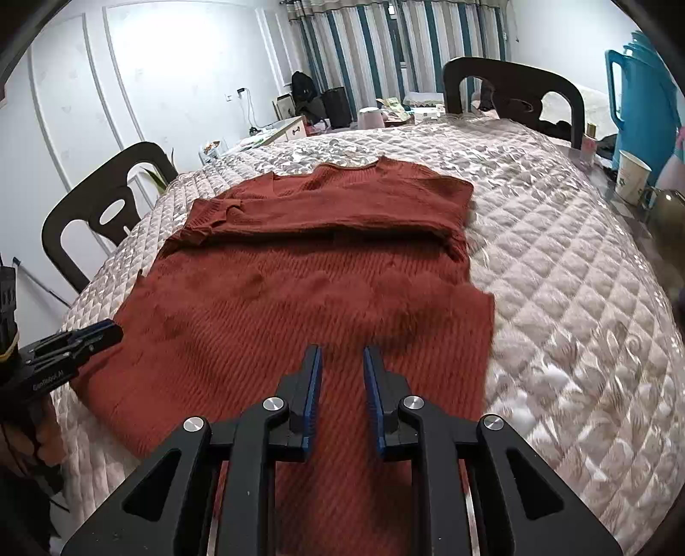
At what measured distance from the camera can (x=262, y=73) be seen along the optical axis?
2.315m

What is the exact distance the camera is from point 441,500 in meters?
0.042

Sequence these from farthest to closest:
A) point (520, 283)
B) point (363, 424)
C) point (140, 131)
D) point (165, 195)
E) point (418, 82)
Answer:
point (418, 82) > point (140, 131) > point (165, 195) > point (520, 283) > point (363, 424)

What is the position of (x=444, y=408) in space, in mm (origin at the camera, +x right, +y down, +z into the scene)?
(51, 61, 113)

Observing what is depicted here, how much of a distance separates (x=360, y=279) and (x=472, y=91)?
427.6 centimetres

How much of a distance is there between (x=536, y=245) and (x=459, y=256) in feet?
0.302

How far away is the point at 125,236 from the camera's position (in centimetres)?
46.0

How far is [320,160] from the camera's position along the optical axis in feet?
1.360

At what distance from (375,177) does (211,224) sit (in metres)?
0.204

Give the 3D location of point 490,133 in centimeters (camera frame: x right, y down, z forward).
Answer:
(30.1, -30.7, 40.0)

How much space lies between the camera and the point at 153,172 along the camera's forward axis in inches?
52.57

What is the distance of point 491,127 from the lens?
1.357 feet

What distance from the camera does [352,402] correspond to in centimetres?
12.9

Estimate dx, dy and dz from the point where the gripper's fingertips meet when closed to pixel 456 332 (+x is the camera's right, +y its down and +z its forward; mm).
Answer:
(65, -10, 10)

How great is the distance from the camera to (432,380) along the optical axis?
12.5cm

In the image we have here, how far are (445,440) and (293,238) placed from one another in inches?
8.16

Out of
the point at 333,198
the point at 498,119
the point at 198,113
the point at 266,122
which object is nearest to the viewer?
the point at 333,198

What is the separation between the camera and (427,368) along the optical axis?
0.131 meters

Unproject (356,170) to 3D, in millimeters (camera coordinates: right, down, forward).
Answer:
(22, -158, 337)

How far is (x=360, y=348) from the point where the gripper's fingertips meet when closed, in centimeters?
2.2

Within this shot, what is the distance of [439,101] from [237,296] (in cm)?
371.2

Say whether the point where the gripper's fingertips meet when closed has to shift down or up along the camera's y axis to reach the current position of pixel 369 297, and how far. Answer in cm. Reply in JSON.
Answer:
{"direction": "up", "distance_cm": 2.9}

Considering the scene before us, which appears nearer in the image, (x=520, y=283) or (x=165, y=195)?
(x=520, y=283)

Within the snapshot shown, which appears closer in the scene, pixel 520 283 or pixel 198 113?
pixel 520 283

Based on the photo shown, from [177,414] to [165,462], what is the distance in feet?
0.361

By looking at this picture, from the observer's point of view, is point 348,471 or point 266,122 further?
point 266,122

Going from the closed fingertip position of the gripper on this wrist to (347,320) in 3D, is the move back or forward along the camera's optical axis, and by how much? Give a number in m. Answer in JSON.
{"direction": "forward", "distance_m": 0.036}
